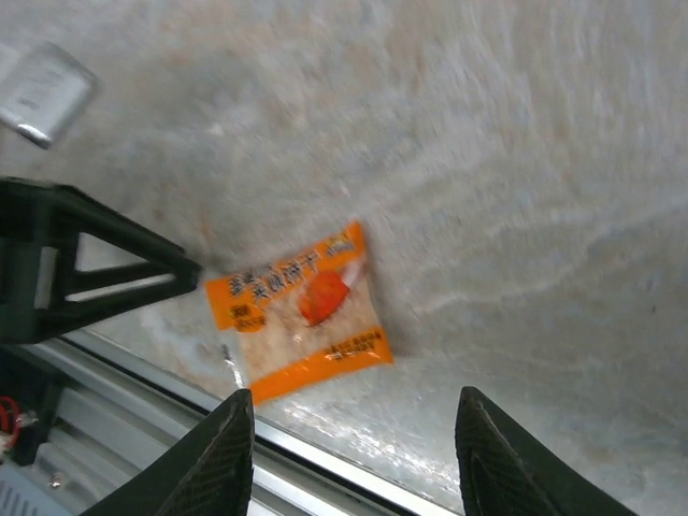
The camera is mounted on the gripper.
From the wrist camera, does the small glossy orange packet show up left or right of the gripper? left
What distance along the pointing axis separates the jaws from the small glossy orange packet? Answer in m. approximately 0.110 metres
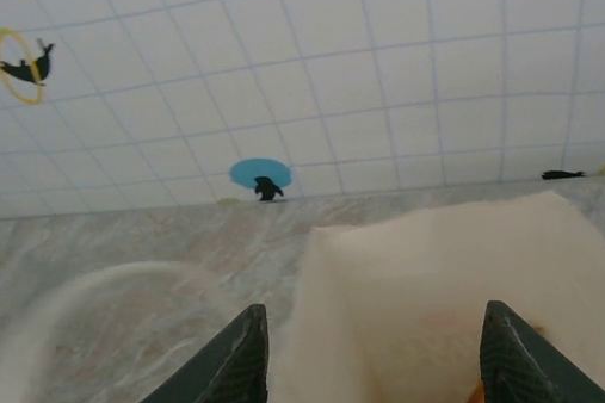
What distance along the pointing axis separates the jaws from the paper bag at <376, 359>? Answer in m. approximately 0.149 metres
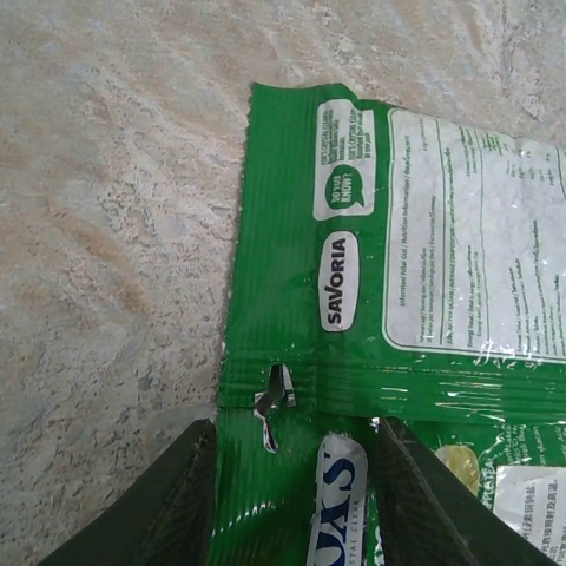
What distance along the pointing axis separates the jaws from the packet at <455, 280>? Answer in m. approximately 0.021 metres
